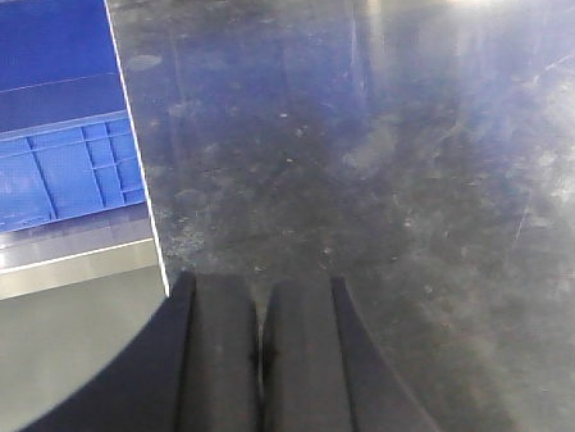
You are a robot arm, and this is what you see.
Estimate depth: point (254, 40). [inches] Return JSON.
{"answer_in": 16.0}
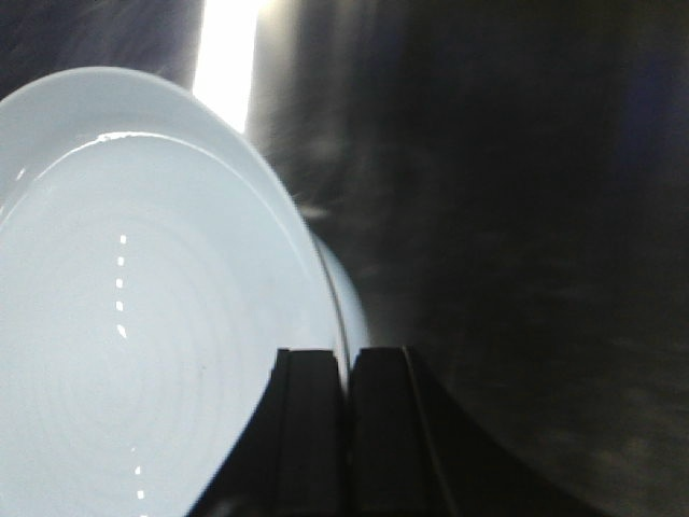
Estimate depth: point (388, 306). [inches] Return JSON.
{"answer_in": 11.4}
